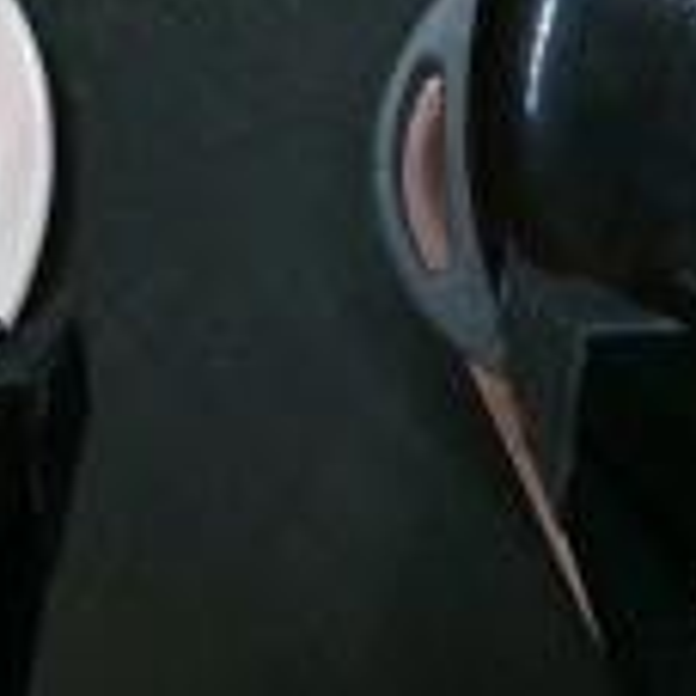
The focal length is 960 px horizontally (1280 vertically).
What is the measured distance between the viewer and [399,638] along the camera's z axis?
20.9 cm

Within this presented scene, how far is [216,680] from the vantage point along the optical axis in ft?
0.71

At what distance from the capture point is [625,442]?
0.12 meters

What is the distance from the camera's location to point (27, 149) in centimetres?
22.8

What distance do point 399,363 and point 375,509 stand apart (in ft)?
0.08

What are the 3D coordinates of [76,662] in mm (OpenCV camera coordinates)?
(-64, 55, 225)

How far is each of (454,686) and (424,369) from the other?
49mm

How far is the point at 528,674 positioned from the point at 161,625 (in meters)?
0.08

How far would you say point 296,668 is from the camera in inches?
8.40

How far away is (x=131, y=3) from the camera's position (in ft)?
0.76

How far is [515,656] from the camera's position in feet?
0.67

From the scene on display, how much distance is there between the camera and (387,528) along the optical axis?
211 mm

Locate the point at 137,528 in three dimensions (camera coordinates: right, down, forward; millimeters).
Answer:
(-49, 31, 224)

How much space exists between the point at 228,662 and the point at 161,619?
0.057ft

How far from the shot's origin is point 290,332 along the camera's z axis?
21.8cm

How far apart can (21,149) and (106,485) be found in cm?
6.5

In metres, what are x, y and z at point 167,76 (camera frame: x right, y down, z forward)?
(-0.044, -0.050, 0.229)
